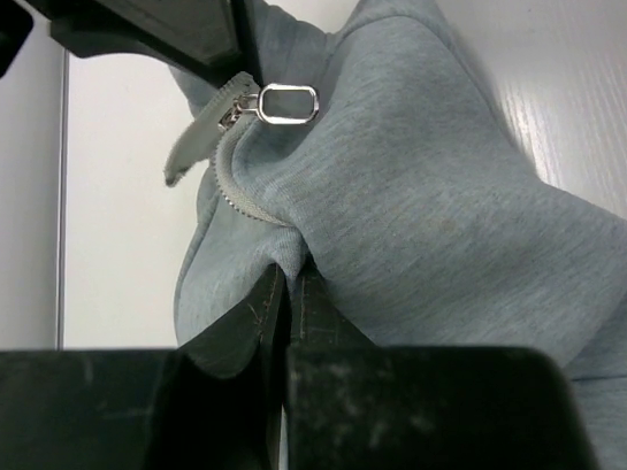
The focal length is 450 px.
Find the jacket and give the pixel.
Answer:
[436, 212]

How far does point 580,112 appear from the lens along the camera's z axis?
300mm

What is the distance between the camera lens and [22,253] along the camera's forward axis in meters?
0.673

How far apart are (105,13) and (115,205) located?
0.414 m

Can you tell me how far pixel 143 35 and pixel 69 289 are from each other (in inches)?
20.65

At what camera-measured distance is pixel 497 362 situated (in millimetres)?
34

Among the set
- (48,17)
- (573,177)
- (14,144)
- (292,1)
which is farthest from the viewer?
(14,144)

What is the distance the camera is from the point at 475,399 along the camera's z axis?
0.107ft

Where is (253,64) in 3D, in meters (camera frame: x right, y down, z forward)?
(-0.024, -0.068, 0.178)

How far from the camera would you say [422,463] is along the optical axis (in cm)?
3.0

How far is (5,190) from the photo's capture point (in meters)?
0.669

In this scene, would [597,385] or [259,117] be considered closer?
[259,117]

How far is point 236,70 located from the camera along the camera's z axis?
6.82 inches

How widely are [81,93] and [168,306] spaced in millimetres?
385

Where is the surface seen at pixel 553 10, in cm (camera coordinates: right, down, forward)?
(17.3, -16.1, 31.6)

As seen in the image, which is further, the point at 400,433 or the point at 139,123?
the point at 139,123

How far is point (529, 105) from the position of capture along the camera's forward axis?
318 millimetres

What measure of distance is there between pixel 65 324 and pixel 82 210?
158 millimetres
